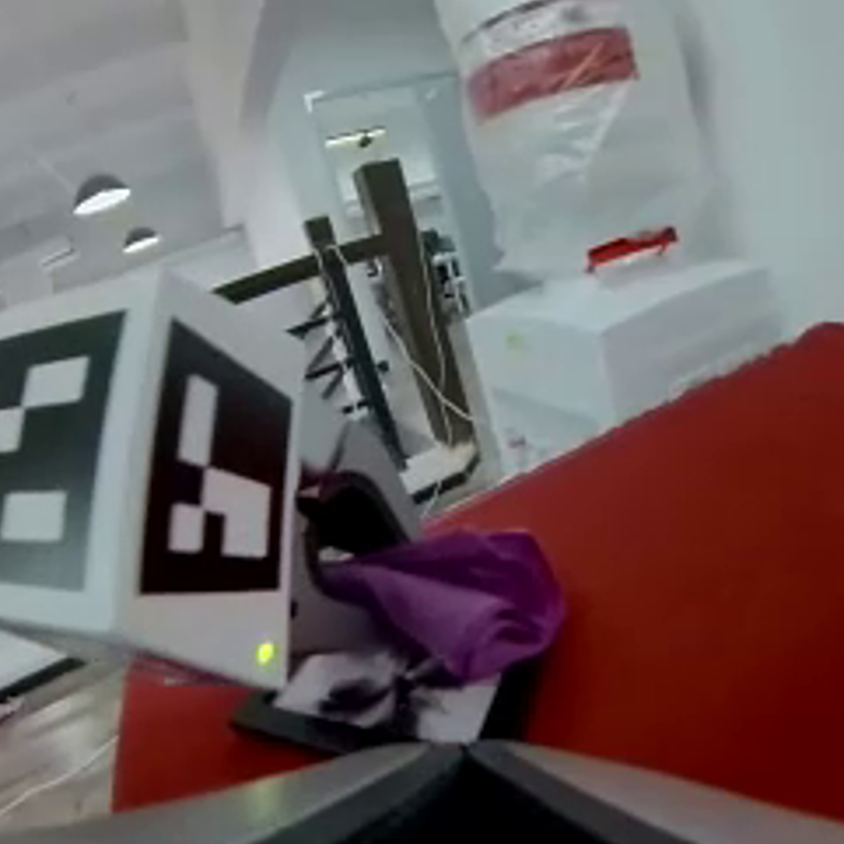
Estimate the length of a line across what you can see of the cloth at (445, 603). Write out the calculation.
True size: about 6.3 cm
Opposite edges: (427, 537), (467, 682)
Size in pixels = sqrt((467 - 427)^2 + (682 - 537)^2) = 150 px
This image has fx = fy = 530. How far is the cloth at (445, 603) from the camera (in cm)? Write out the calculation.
Depth = focal length * true size / size in pixels = 530 * 6.3 / 150 = 22.3 cm
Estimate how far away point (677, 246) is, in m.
0.549
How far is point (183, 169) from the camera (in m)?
4.097
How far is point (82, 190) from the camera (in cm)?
357.6
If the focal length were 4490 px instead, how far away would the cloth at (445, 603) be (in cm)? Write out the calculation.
Depth = focal length * true size / size in pixels = 4490 * 6.3 / 150 = 188.6 cm
